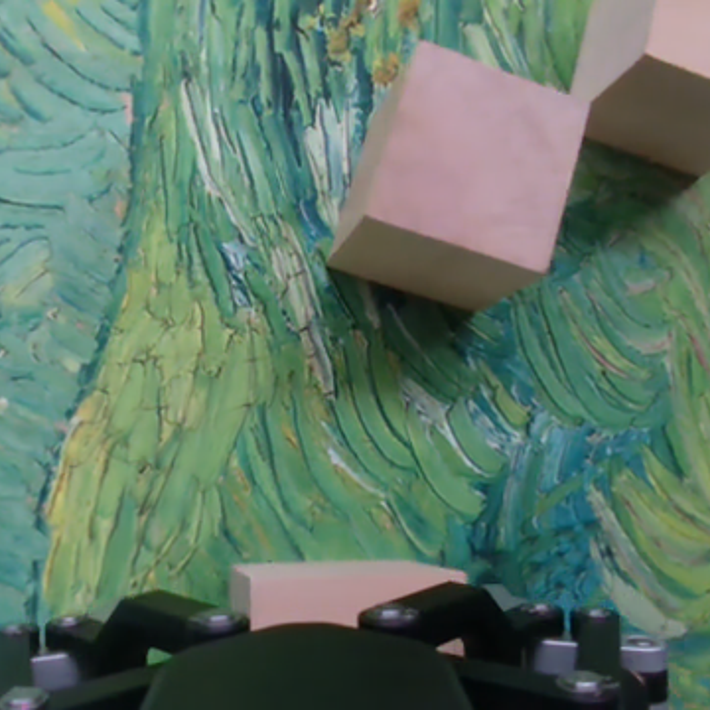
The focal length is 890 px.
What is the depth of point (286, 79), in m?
0.322
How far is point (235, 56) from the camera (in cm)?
32.0
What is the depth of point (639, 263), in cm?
33.7
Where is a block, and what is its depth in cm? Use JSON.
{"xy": [446, 229], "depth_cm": 26.0}
